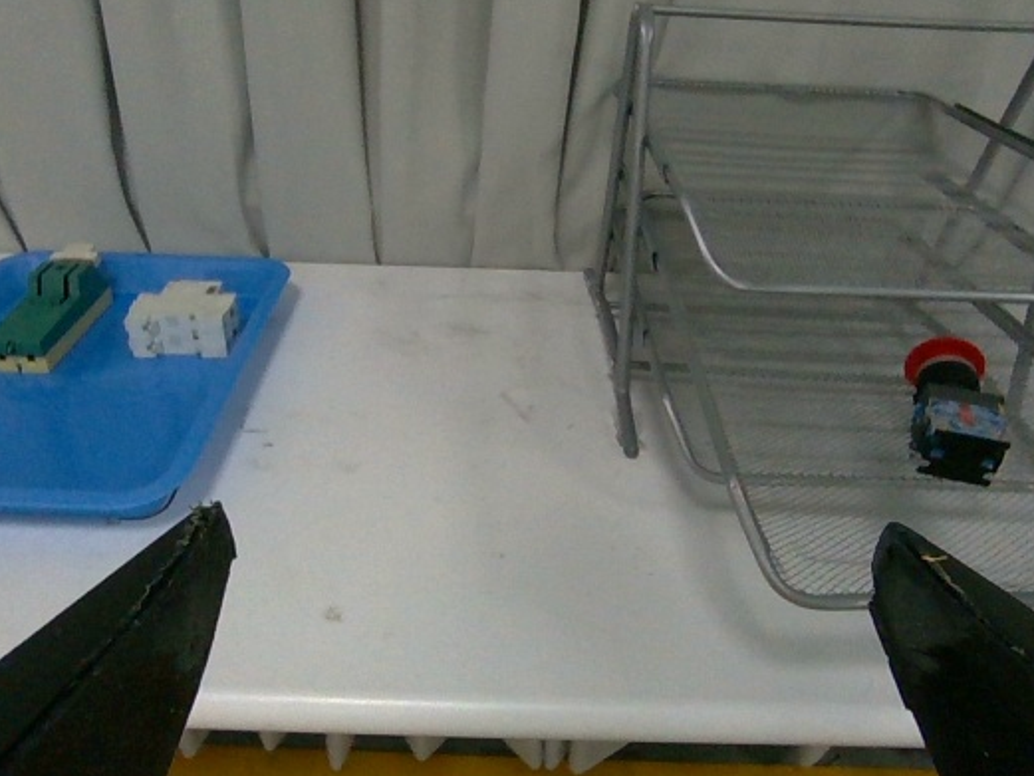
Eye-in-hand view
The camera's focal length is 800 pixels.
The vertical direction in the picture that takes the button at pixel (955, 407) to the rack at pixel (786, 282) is up.
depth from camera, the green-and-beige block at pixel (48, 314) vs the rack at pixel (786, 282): farther
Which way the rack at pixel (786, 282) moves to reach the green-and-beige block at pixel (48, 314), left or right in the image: left.
